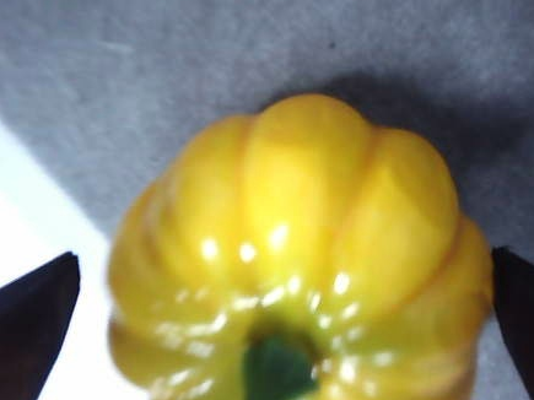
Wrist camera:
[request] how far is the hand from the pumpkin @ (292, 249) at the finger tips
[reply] Approximately 0.031 metres
